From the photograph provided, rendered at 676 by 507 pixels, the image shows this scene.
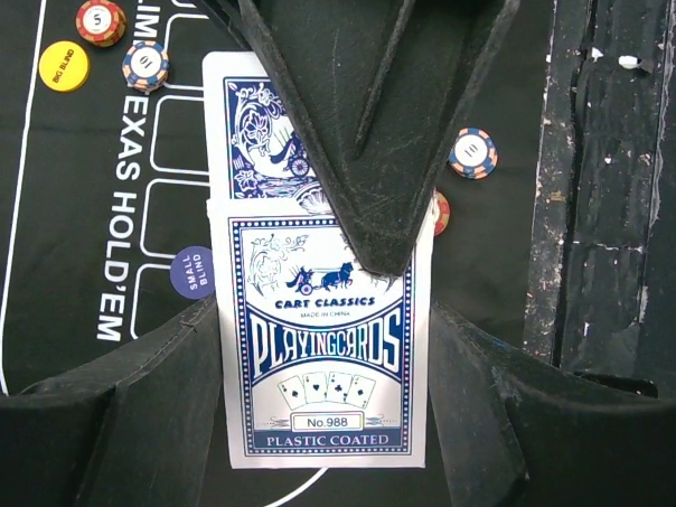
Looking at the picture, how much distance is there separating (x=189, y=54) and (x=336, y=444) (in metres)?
0.389

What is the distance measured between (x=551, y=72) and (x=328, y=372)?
15.11 inches

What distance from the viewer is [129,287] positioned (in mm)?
396

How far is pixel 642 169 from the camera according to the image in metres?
0.390

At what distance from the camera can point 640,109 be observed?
1.287ft

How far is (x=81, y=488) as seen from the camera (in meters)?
0.048

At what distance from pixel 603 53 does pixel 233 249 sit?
42.2 centimetres

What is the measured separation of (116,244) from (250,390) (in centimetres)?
33.6

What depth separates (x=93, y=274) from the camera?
398 mm

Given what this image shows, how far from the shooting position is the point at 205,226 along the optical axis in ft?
1.301

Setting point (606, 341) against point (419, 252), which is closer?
point (419, 252)

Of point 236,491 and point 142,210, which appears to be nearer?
point 236,491

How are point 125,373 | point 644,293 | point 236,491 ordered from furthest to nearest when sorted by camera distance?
point 644,293 → point 236,491 → point 125,373

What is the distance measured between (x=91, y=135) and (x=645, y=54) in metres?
0.512

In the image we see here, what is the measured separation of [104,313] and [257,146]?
0.347 meters

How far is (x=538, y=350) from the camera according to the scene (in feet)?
1.279

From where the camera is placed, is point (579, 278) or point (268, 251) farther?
point (579, 278)

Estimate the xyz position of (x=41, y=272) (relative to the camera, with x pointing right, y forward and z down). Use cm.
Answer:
(-27.7, 40.1, 1.8)

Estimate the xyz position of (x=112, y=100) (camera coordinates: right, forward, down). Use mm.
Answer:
(-212, 405, -144)

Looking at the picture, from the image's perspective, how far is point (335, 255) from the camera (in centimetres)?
12.7

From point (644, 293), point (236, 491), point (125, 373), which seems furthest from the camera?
point (644, 293)

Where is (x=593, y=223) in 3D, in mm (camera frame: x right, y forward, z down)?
(228, 391, -27)

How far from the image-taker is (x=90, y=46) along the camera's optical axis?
0.408 metres
